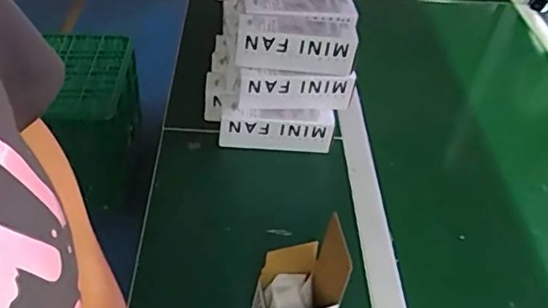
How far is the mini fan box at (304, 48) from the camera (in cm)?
83.2
